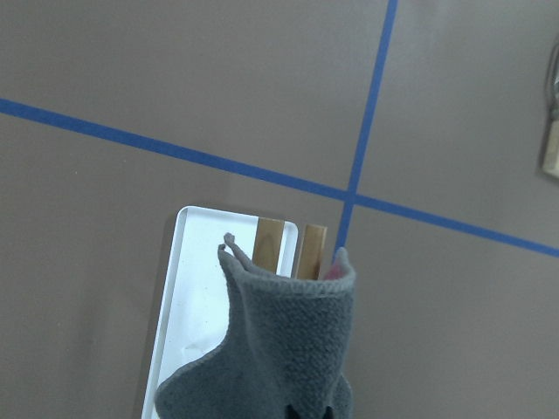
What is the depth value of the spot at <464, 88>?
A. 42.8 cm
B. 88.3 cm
A
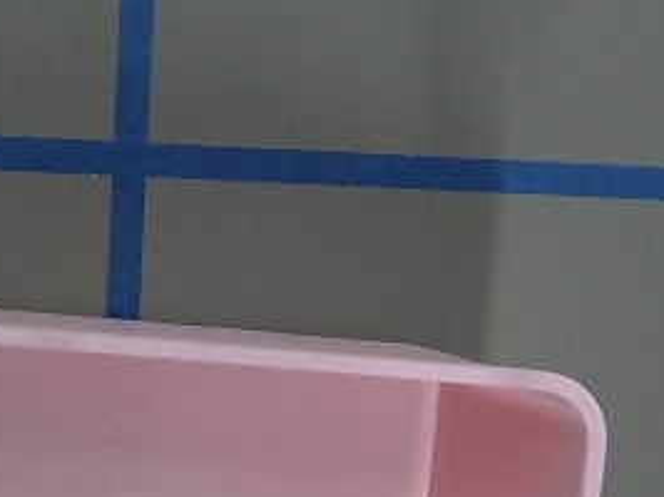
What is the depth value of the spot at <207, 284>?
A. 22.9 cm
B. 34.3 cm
B
